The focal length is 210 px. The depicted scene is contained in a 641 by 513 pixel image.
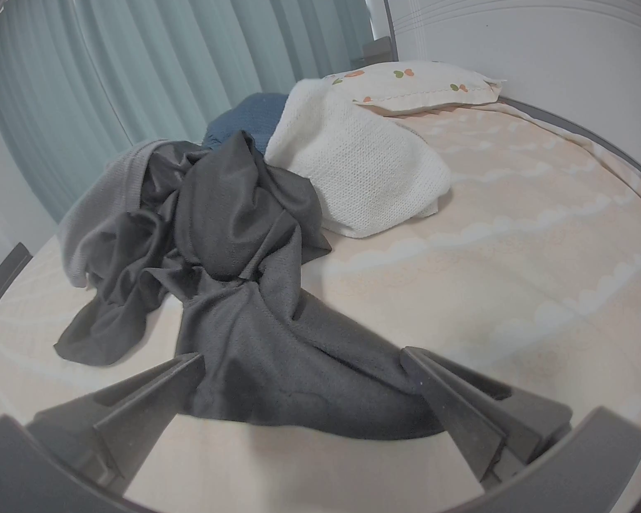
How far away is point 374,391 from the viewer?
83mm

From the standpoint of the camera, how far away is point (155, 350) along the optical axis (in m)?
0.119

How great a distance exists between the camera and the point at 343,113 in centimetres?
13.0

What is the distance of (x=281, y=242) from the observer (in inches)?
4.72

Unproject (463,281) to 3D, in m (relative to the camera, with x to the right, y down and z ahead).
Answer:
(0.085, 0.015, 0.116)

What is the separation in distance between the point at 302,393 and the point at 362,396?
26 mm

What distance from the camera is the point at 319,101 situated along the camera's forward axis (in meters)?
0.122

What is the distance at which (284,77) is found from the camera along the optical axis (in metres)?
0.990

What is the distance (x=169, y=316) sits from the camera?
13.9cm

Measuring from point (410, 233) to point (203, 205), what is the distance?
0.147 metres

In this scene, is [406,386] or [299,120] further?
[299,120]

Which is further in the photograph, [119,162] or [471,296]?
[119,162]

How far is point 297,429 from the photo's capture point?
0.262ft

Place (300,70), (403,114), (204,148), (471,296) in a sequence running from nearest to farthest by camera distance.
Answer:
(471,296) → (204,148) → (403,114) → (300,70)

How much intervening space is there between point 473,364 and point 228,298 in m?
0.140

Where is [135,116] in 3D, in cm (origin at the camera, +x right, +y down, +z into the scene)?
(-119.9, -91.9, 92.9)

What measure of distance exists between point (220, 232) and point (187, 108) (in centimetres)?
146.2

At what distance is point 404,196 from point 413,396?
125 mm

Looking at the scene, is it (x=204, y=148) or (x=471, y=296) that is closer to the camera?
(x=471, y=296)

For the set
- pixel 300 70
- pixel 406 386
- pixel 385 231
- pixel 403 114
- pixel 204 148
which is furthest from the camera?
pixel 300 70

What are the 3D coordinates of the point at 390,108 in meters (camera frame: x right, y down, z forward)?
(0.149, -0.297, 0.373)

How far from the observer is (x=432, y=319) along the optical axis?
10.6 centimetres

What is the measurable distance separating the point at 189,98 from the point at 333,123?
4.714ft
